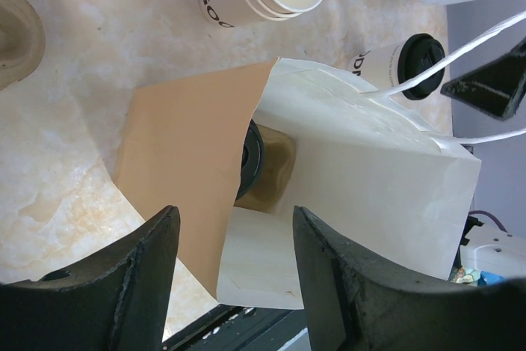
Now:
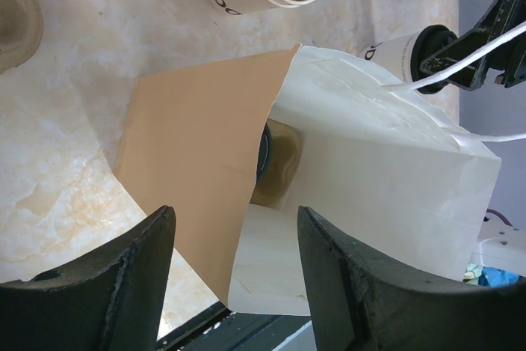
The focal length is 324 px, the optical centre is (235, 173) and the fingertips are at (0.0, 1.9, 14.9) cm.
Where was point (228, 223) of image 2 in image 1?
[217, 222]
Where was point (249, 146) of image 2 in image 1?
[234, 150]
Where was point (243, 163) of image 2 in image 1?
[229, 166]
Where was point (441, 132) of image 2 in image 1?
[421, 135]
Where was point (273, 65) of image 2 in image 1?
[254, 76]
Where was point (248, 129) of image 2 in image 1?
[234, 134]
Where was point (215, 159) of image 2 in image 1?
[206, 163]
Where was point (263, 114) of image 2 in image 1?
[246, 121]
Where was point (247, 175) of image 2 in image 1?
[234, 177]
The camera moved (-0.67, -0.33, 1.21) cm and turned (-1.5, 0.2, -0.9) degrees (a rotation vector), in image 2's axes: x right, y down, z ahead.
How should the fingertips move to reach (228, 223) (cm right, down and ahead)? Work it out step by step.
In image 1: (217, 222)
Lens distortion: small
Without the rotation = (217, 222) rotated by (1.5, -0.2, 0.9) degrees = (215, 213)
Parallax in x = 215 - 228 = -13 px
Pixels from centre = 215 - 235 = -20 px
Depth = (focal length × move right - pixels from centre × move ahead) / parallax = (324 × (-0.67) - (-20) × 1.21) / (-13) = (-217.08 - (-24.2)) / (-13) = -192.88 / (-13) = 14.8 cm
Right of the camera = (x - centre x) × depth / focal length = (228 - 235) × 14.8 / 324 = -0.3 cm
Down from the camera = (y - centre y) × depth / focal length = (223 - 173) × 14.8 / 324 = 2.3 cm
Offset = (right, down, depth) - fingertips = (-0.3, 2.3, 14.8) - (0.0, 1.9, 14.9) = (-0.3, 0.4, -0.1) cm
Between the fingers? yes
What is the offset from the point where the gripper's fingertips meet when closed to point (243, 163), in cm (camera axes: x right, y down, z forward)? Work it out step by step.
In image 1: (229, 166)
Lens distortion: small
Without the rotation = (229, 166) rotated by (1.5, -0.2, 0.9) degrees = (228, 157)
Parallax in x = 228 - 243 = -15 px
Pixels from centre = 228 - 235 = -7 px
Depth = (focal length × move right - pixels from centre × move ahead) / parallax = (324 × (-0.67) - (-7) × 1.21) / (-15) = (-217.08 - (-8.47)) / (-15) = -208.61 / (-15) = 13.9 cm
Right of the camera = (x - centre x) × depth / focal length = (243 - 235) × 13.9 / 324 = 0.3 cm
Down from the camera = (y - centre y) × depth / focal length = (163 - 173) × 13.9 / 324 = -0.4 cm
Offset = (right, down, depth) - fingertips = (0.3, -0.4, 13.9) - (0.0, 1.9, 14.9) = (0.3, -2.3, -1.0) cm
Between the fingers? no
